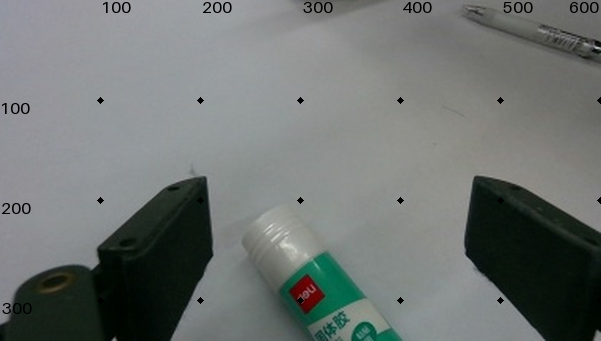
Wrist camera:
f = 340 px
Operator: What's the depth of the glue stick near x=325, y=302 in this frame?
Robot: Around 11.8 cm.
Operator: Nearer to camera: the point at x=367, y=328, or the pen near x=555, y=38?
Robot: The point at x=367, y=328 is the nearer one.
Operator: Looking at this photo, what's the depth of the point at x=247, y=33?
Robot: Its depth is about 23.6 cm.
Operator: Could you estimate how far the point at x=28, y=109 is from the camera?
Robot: The camera is 19.2 cm from the point at x=28, y=109.
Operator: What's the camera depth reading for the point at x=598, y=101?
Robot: Around 21.5 cm.
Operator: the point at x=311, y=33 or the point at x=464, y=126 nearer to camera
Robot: The point at x=464, y=126, by the look of it.
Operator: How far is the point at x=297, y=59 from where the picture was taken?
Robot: That's 22.4 cm.
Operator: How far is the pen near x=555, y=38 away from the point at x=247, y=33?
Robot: Straight line: 21.9 cm.
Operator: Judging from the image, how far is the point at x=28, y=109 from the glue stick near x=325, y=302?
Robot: About 19.2 cm apart.
